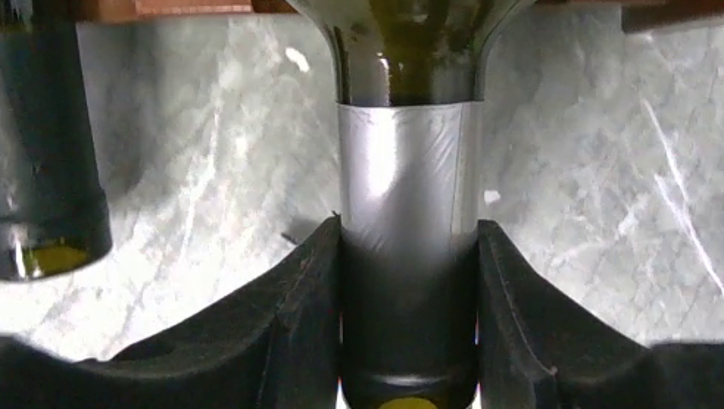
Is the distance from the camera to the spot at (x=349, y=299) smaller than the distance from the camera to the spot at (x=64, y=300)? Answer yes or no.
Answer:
Yes.
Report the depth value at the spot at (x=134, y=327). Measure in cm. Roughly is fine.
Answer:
21
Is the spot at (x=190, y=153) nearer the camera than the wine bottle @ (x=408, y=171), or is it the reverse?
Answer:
wine bottle @ (x=408, y=171)
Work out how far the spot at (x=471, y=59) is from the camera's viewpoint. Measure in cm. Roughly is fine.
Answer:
11
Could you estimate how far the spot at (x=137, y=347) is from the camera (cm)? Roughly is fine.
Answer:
8
